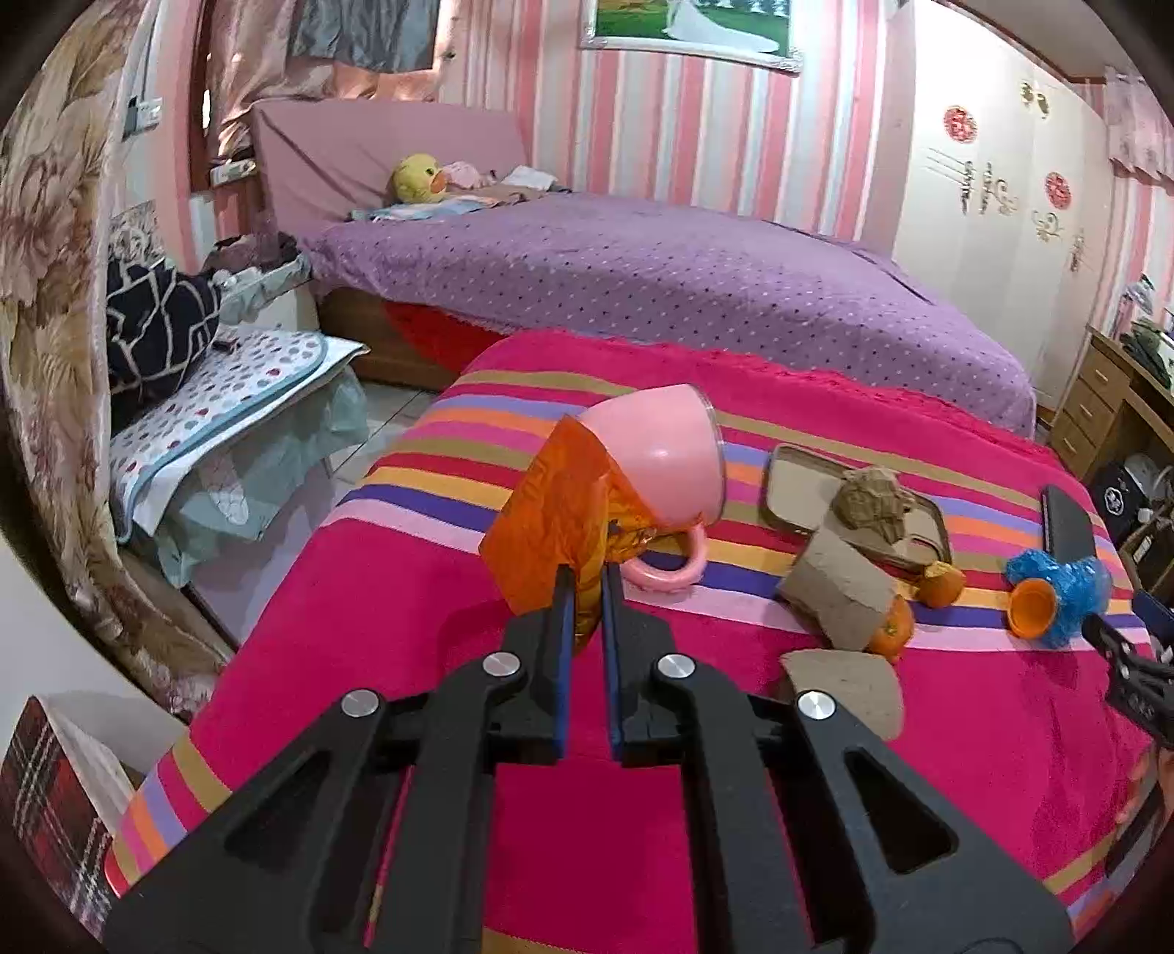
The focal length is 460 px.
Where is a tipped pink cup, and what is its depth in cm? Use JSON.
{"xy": [661, 463], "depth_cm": 20.8}
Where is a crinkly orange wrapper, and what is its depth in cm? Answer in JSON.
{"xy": [547, 514], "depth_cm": 13.0}
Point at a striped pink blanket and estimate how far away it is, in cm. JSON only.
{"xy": [412, 661], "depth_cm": 17.6}
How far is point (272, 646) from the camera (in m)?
0.167
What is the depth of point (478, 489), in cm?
26.4
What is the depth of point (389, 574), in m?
0.211
